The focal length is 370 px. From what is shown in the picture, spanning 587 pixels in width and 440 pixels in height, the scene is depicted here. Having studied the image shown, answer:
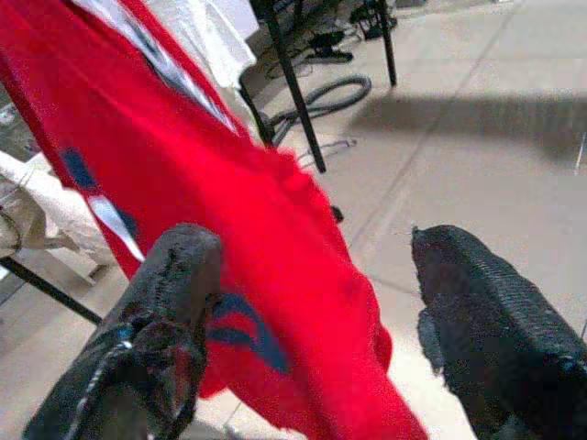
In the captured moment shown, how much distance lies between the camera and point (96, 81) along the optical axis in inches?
6.89

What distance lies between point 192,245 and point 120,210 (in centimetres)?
14.5

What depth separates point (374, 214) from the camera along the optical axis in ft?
3.60

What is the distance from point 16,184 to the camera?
2.165 feet

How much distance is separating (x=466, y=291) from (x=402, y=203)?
105.4cm

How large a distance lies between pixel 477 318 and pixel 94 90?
0.609ft

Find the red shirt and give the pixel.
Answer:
(230, 238)

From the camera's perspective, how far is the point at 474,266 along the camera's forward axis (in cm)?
7.4

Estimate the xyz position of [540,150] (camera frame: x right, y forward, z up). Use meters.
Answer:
(0.695, 1.034, 0.185)

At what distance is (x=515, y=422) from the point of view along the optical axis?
0.199 feet

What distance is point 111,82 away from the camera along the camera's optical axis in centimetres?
17.6

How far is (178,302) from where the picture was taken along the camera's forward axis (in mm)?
70

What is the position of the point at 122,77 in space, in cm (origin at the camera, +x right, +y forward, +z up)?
(-8.2, 17.7, 6.7)

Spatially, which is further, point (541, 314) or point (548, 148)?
point (548, 148)

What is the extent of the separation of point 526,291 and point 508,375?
16mm

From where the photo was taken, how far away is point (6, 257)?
719mm

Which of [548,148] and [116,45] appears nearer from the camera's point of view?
[116,45]
